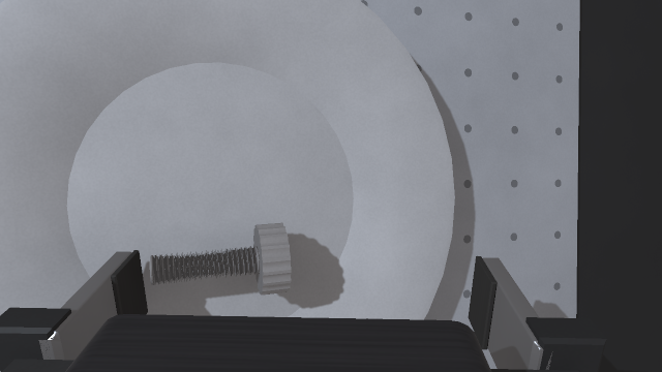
The range from the camera to the plate seen at (220, 153) is 0.163m.
From the lens, the bolt seen at (254, 259) is about 0.152m away.
Between the spot at (154, 126) and the spot at (602, 59), the one lying at greater depth is the spot at (602, 59).
From the lens, the spot at (385, 217) is about 0.176m away.
The camera sees the spot at (25, 31) at a depth of 0.137m.
From the camera's viewpoint, the closer of the spot at (638, 367) and the spot at (111, 222) is the spot at (111, 222).
As the crow flies, the bolt seen at (254, 259) to the plate seen at (220, 153) is 0.041m.
Seen from the camera, the spot at (141, 221) lies at a depth of 0.156m.
